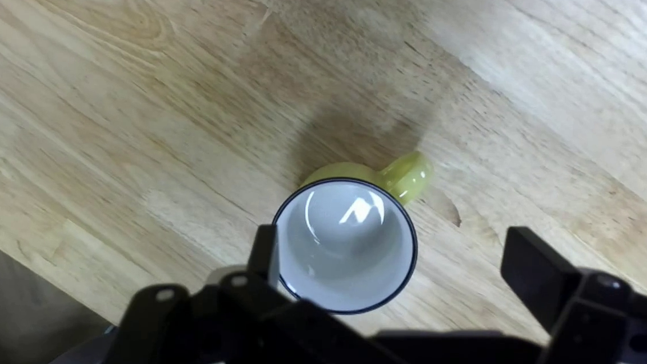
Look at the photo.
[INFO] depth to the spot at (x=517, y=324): 0.37 metres
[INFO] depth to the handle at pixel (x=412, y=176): 0.28 metres
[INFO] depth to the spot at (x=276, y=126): 0.34 metres
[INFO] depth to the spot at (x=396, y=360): 0.08 metres
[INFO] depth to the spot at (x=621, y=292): 0.11 metres
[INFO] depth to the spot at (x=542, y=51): 0.31 metres
